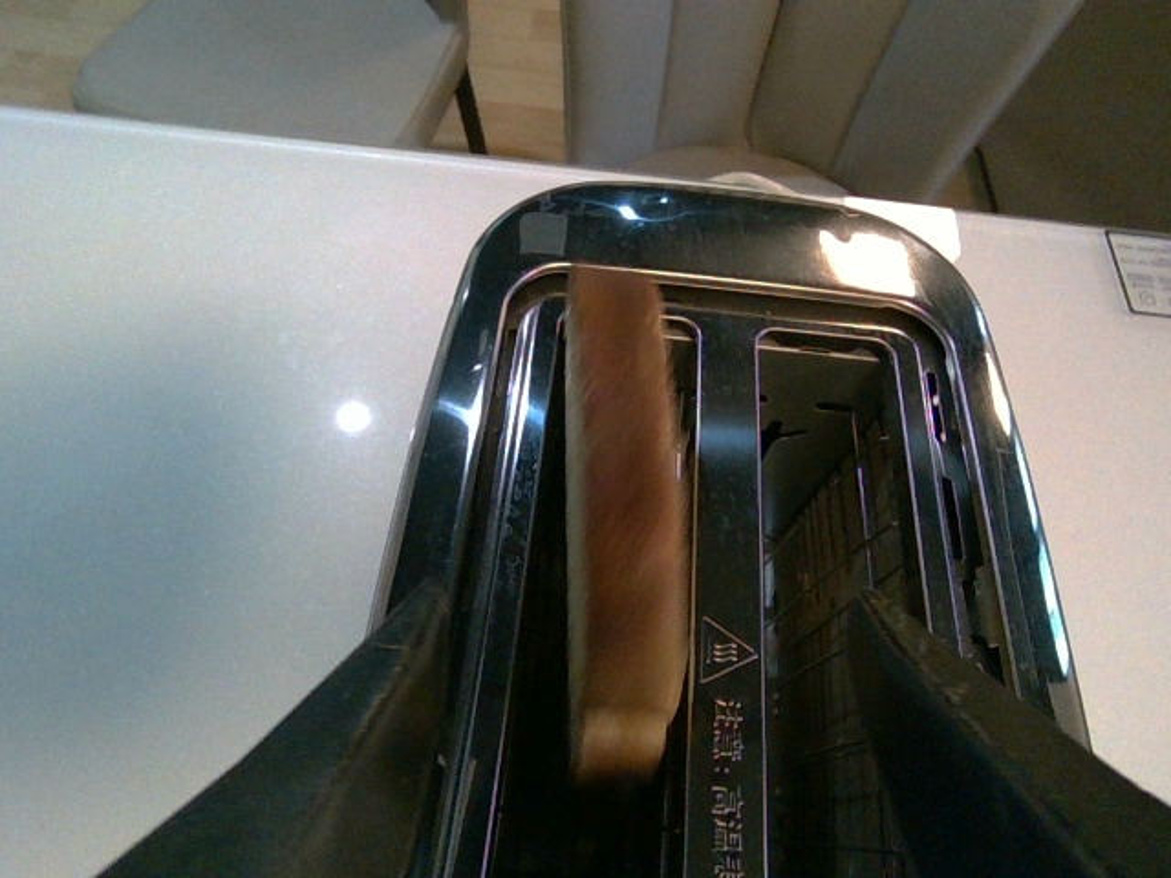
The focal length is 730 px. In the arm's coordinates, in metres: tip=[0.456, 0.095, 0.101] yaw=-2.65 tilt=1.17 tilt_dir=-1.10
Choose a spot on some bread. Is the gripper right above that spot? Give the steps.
Bread: pixel (619, 531)
Going straight down, the gripper lands at: (634, 642)
Offset right in the image ≈ -0.002 m
Offset up in the image ≈ 0.018 m
Image right, in the arm's axes = (cos(yaw), sin(yaw)) = (cos(-2.65), sin(-2.65)) = (-0.882, -0.472)
Image up, in the arm's axes = (-sin(yaw), cos(yaw)) = (0.472, -0.882)
Move = offset right × image right + offset up × image up = -0.002 × (-0.882, -0.472) + 0.018 × (0.472, -0.882) = (0.010, -0.015) m
Target = tip + move = (0.456, 0.095) + (0.010, -0.015) = (0.466, 0.080) m
Distance to move = √(0.010² + (-0.015)²) = 0.018 m
Lined up (within 0.02 m)? 0.018 < 0.02, so yes
